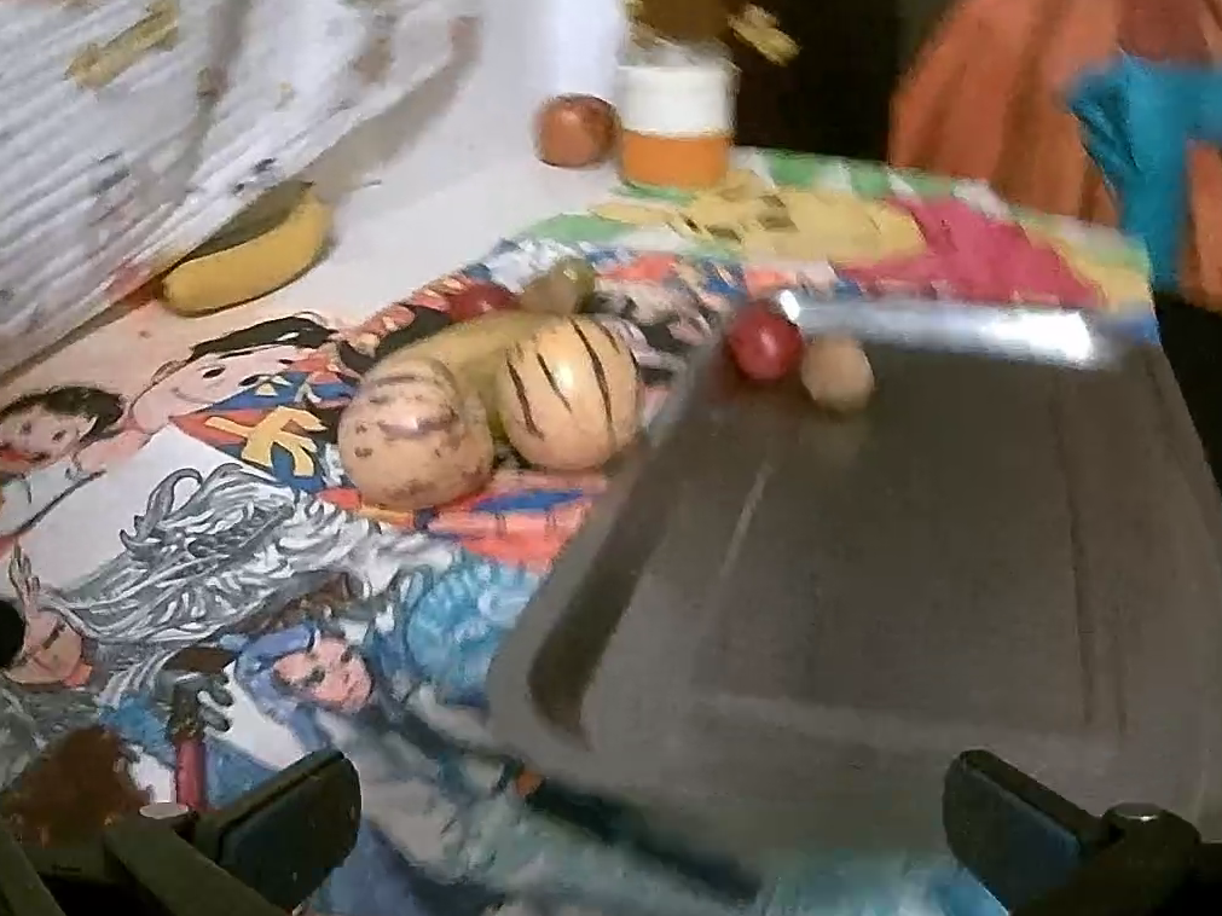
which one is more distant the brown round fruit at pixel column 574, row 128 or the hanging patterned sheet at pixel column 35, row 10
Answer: The brown round fruit.
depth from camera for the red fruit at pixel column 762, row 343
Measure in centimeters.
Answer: Roughly 36.5 centimeters.
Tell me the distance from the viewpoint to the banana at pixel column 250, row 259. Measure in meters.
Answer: Roughly 0.458 meters.
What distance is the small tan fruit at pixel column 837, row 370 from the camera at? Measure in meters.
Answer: Roughly 0.345 meters.
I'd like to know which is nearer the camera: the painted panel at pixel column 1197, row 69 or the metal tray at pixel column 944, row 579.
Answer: The metal tray.
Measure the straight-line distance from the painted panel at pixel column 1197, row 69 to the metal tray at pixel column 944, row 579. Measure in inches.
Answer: Roughly 27.6 inches.
